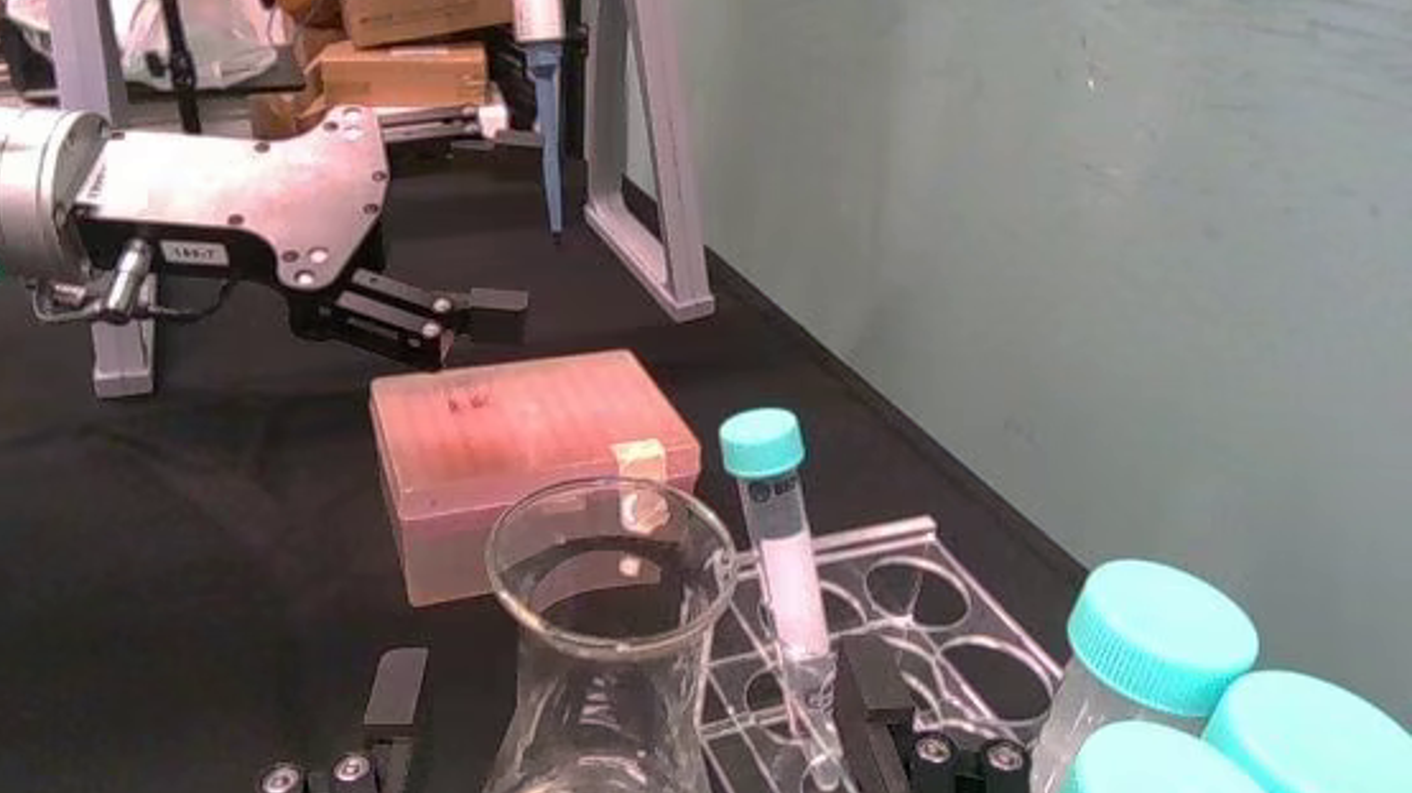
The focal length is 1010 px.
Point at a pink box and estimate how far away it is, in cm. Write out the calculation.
Position in the image: (470, 439)
Edge pixels: (385, 495), (692, 434)
Apparent size = sqrt((692 - 385)**2 + (495 - 434)**2) = 313 px
Physical size ~ 12.0 cm
Distance = focal length * physical size / apparent size = 1010 * 12.0 / 313 = 38.7 cm
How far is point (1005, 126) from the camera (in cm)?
91.3
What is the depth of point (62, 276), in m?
0.33
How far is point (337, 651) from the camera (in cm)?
35.2
